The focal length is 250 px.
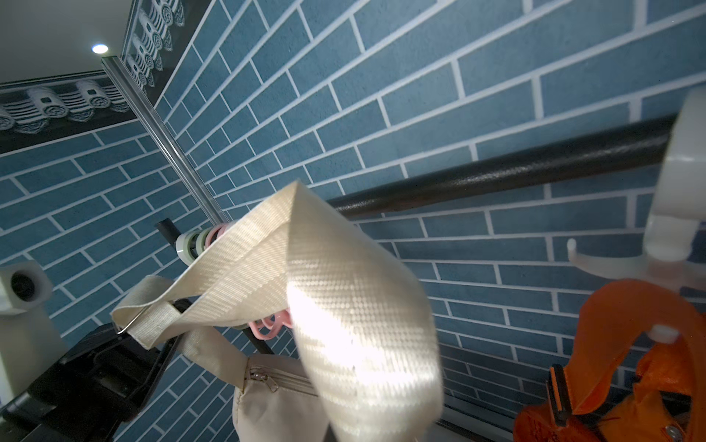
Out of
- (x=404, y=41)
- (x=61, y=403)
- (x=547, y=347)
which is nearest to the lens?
(x=61, y=403)

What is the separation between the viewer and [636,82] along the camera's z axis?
0.202 m

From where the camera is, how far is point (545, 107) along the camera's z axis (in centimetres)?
23.7

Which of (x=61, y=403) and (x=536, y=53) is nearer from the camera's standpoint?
(x=61, y=403)

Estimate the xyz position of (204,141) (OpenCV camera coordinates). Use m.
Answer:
(-0.355, -0.191, 0.581)

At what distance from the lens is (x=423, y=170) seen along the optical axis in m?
0.333

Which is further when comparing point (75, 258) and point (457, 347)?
point (75, 258)

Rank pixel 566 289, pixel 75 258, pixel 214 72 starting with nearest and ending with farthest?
pixel 566 289 → pixel 214 72 → pixel 75 258

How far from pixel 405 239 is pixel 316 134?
0.215 metres

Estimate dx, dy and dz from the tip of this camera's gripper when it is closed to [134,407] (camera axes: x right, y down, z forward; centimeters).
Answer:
(-15.5, 6.5, 7.6)

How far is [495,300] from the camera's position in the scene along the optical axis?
15.12 inches

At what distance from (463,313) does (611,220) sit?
0.245 m

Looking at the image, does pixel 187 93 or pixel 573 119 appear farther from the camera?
pixel 187 93

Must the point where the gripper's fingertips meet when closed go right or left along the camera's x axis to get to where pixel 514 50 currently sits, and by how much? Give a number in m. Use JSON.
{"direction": "right", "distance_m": 0.145}

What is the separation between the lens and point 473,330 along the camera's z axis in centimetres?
44.6

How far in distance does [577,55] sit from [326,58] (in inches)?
10.22

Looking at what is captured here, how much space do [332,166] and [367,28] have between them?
0.604 feet

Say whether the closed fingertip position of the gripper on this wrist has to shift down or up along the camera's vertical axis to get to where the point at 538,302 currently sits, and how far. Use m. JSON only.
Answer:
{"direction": "down", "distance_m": 0.046}

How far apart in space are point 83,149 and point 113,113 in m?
0.103

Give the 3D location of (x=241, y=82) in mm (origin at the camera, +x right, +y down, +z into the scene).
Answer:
(-194, -230, 419)

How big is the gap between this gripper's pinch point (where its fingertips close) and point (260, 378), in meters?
0.143

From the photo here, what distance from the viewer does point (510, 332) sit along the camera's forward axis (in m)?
0.404

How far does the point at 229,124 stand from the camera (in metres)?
0.498

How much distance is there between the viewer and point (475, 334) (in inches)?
17.68

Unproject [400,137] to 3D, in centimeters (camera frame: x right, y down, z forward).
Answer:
(5.8, -11.2, 32.6)

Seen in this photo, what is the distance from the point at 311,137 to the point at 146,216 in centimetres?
52.1

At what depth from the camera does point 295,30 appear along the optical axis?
321 mm
